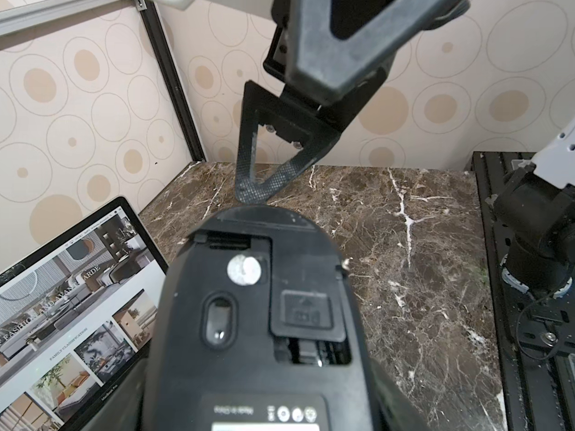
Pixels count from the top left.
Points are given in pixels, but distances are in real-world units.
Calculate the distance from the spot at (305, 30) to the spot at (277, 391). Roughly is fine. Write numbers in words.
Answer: Eight centimetres.
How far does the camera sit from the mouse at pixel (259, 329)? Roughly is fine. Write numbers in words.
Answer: Eight centimetres.
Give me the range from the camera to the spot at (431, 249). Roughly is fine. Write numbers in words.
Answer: Fifty-two centimetres.
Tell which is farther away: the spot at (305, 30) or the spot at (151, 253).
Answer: The spot at (151, 253).
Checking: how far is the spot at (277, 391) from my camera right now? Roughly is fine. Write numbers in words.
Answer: Seven centimetres.
